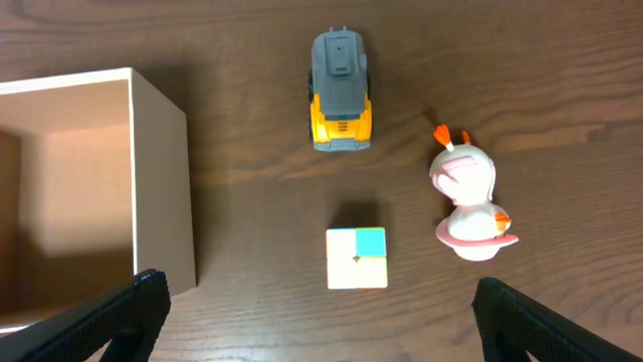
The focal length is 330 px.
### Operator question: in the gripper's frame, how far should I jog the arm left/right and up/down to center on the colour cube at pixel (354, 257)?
3 cm right, then 10 cm down

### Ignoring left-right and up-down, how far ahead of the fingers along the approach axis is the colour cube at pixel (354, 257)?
~15 cm

